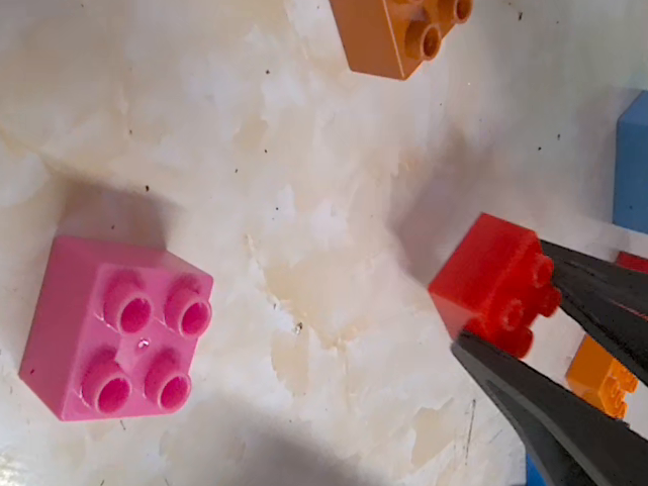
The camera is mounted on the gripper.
Prompt: How far away does pixel <540, 128> sit from the point where this was shot? Answer in centimeters.
Response: 29.6

Prompt: From where this photo was taken, how far away is pixel <135, 400>? Answer in centimeters.
Response: 14.1

Prompt: please estimate depth for the pink brick at <117, 328>
Answer in centimeters.
Response: 12.6

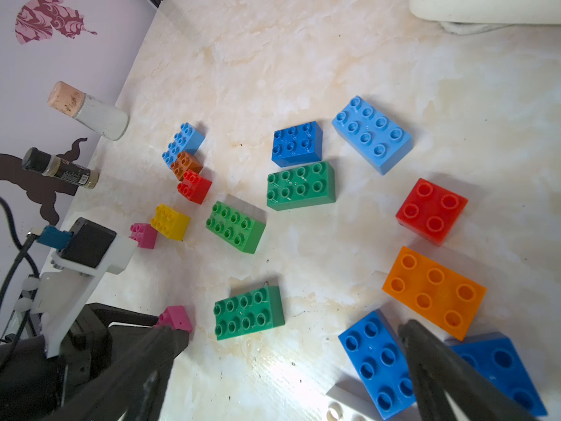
Prompt: How far away does pixel <303, 265> sit from the point where this was shot? Answer in centimeters.
Response: 22.1

Prompt: From where this photo was taken, how far away is the blue brick at <374, 361>? Answer in centimeters.
Response: 15.3

Prompt: please estimate depth for pixel <116, 400>
Answer in centimeters.
Response: 6.8

